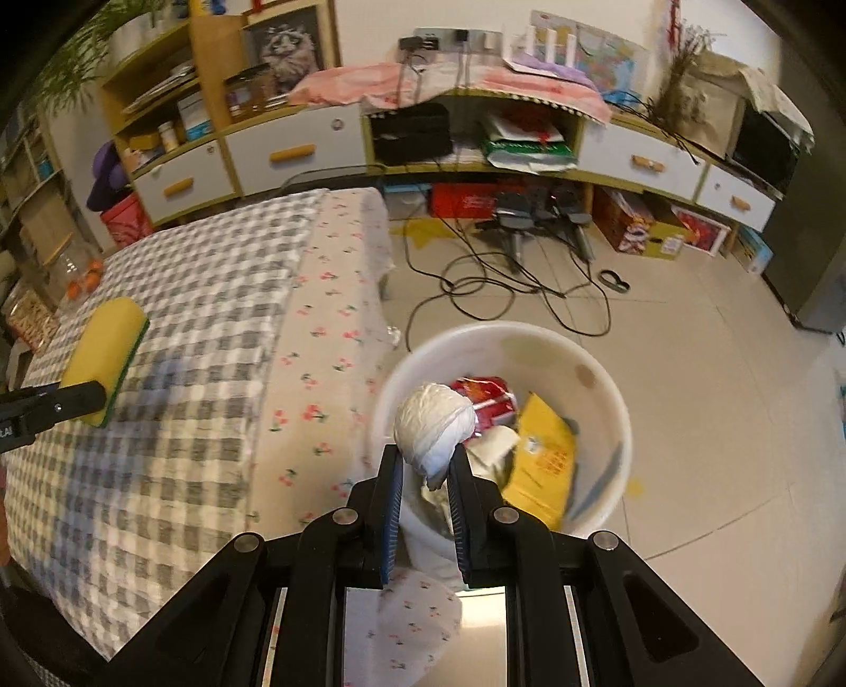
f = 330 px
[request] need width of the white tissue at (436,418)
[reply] 2.5 centimeters
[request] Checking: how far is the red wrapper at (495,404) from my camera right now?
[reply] 27.9 centimeters
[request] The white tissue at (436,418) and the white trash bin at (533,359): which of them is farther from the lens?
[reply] the white trash bin
